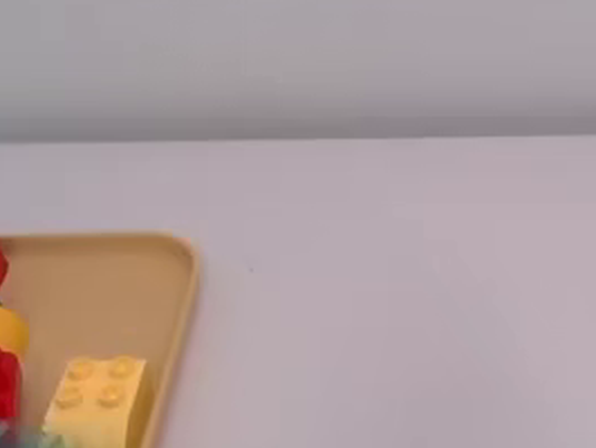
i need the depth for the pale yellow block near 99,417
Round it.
35cm.
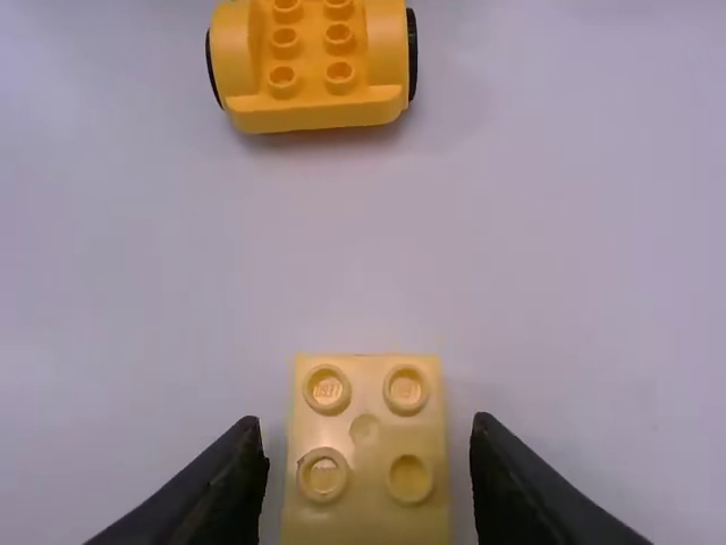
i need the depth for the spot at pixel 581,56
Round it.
15cm.
